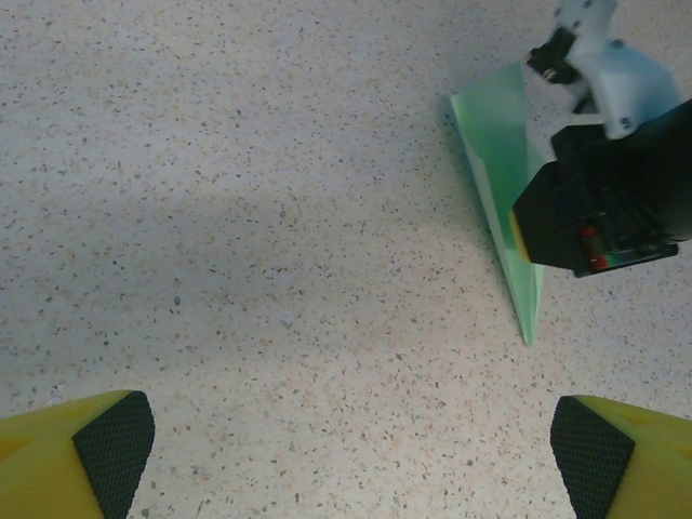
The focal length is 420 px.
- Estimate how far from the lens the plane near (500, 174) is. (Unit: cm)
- 32 cm
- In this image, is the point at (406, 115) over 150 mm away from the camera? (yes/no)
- Yes
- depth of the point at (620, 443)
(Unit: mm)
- 70 mm
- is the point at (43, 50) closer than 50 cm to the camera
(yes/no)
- Yes
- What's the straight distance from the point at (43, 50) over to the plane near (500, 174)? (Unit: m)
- 0.33 m
